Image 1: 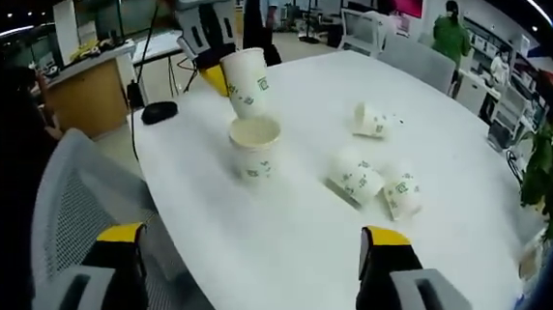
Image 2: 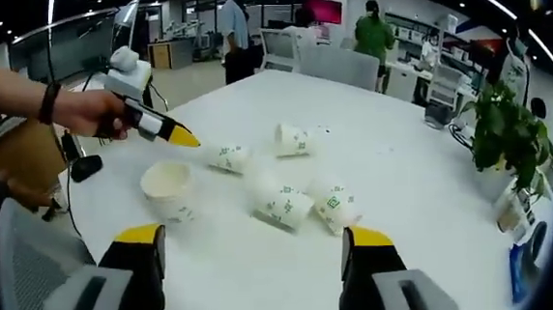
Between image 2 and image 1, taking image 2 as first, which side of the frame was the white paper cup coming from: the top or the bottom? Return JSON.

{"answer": "the bottom"}

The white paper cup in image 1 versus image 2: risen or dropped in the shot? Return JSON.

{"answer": "risen"}

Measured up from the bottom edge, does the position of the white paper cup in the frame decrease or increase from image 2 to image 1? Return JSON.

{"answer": "increase"}

